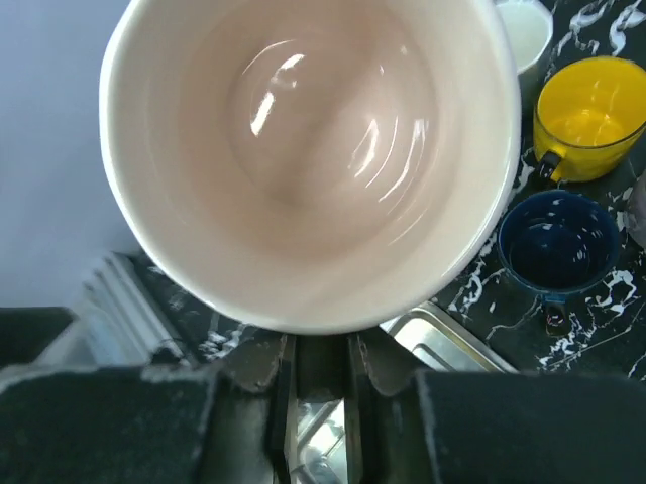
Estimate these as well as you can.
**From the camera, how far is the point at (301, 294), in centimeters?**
The point at (301, 294) sits about 10.0 cm away.

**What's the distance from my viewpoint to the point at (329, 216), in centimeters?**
Somewhere near 12.4 cm.

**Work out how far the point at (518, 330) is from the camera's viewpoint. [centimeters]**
Maybe 39.0 cm.

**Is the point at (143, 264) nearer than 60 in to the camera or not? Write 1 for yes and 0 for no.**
1

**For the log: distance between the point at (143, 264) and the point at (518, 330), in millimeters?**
Around 543 mm, point to point.

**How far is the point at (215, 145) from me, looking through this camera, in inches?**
That's 4.5 in.

